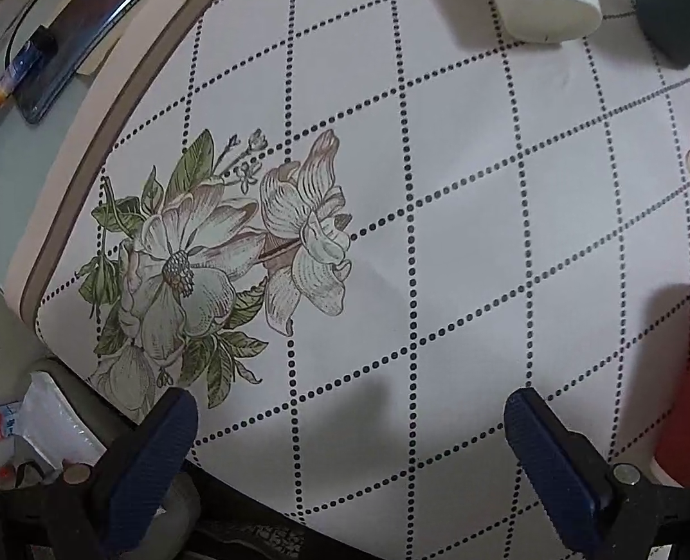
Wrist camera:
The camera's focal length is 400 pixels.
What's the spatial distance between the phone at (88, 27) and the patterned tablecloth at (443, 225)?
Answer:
About 26.5 centimetres
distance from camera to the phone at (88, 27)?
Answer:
About 18.5 centimetres
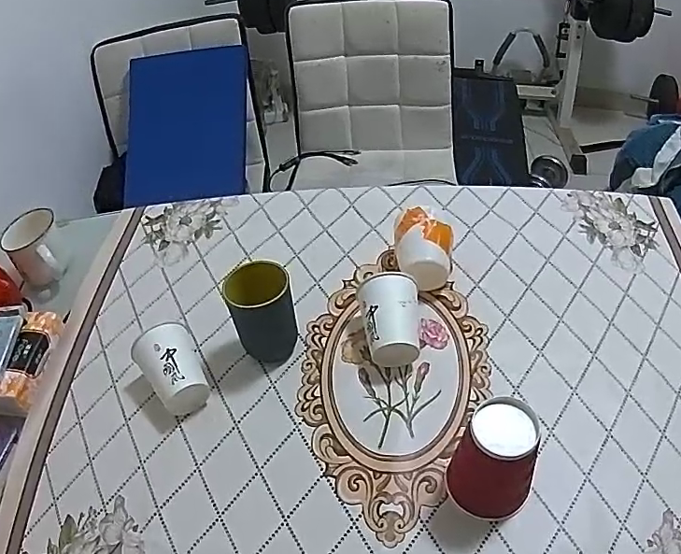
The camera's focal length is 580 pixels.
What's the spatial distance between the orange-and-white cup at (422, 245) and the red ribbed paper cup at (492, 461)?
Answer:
About 29.7 centimetres
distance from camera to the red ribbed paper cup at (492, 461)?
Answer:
About 42.8 centimetres
